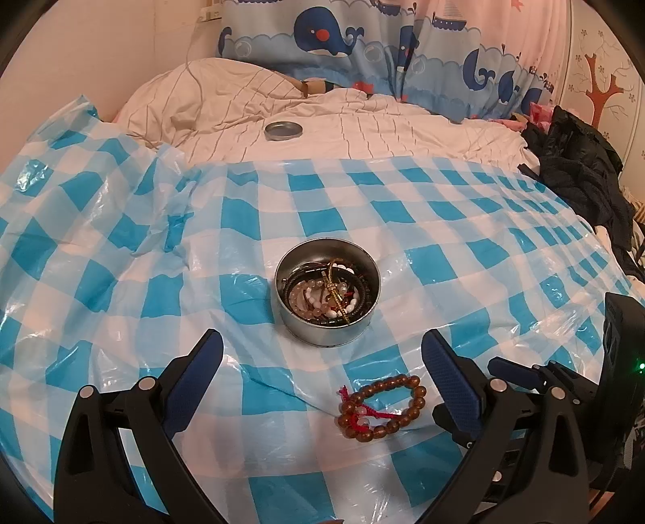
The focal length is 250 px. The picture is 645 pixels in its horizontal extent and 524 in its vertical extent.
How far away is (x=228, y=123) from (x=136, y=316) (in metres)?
0.625

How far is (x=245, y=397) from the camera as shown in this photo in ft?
0.591

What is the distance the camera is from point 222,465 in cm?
12.7

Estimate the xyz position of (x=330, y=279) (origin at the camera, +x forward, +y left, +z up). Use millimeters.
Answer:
(227, -10, -15)

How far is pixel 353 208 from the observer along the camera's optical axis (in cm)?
35.9

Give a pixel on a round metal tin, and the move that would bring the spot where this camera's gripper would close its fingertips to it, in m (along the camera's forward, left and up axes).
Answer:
(327, 327), offset (0.063, -0.006, -0.017)

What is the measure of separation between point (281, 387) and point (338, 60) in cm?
107.2

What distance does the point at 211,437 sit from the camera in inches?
5.64

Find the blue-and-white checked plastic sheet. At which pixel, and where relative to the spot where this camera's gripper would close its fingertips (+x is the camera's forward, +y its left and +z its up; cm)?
[423, 226], offset (20.8, -15.1, 8.7)

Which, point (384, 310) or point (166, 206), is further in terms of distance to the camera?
point (166, 206)

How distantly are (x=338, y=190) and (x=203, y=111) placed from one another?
21.57 inches

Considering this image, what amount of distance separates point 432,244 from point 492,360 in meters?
0.173

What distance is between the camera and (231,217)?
0.282 m

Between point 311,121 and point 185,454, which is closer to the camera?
point 185,454

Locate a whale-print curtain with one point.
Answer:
(363, 40)

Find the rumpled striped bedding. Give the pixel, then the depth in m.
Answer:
(363, 121), 0.659 m

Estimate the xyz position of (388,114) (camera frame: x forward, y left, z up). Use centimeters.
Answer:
(72.5, -23.5, 51.0)

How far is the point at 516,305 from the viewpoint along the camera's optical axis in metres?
0.247

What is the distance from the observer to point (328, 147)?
534mm

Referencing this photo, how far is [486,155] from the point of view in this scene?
0.634 metres

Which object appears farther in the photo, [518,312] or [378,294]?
[518,312]

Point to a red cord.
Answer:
(373, 412)
